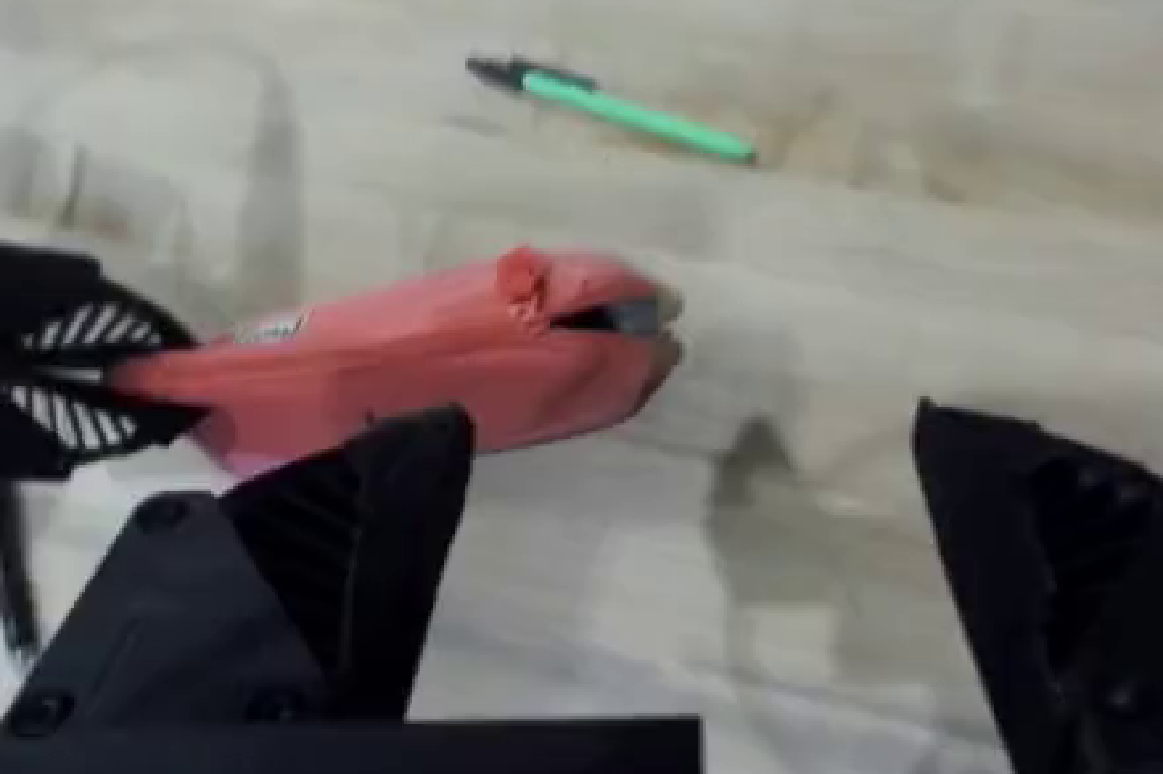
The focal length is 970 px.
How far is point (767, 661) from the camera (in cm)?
42.1
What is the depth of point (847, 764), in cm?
41.2
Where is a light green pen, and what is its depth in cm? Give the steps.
Pixel: (556, 85)
Opposite edges: (472, 58), (751, 149)
Span in the image = sqrt((751 - 472)^2 + (149 - 58)^2) = 293 px
True span ≈ 14.5 cm
Depth = focal length * true span / span in the image = 970 * 14.5 / 293 = 48.0 cm
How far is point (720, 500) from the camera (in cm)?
43.1
